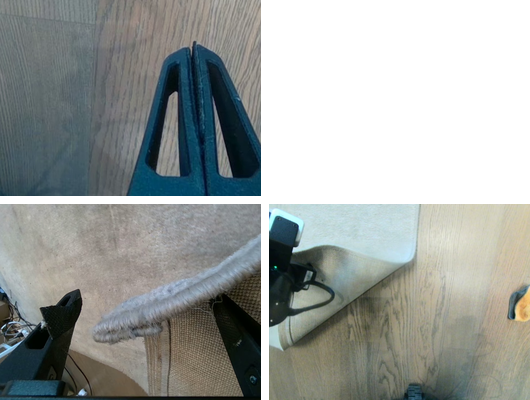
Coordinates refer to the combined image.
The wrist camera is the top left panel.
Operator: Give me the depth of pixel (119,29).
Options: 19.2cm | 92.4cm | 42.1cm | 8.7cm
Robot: 42.1cm
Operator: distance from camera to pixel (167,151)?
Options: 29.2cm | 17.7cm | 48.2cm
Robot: 48.2cm
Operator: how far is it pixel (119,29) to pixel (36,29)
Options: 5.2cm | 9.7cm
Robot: 9.7cm
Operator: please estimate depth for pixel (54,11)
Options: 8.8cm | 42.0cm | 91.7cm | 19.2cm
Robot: 42.0cm
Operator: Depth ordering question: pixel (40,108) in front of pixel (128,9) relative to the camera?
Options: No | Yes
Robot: No
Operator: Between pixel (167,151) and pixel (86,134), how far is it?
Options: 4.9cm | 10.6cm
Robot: 10.6cm
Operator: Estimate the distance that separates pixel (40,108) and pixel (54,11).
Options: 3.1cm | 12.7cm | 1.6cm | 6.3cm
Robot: 12.7cm
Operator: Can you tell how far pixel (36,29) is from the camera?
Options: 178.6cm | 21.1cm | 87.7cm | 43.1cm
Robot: 43.1cm
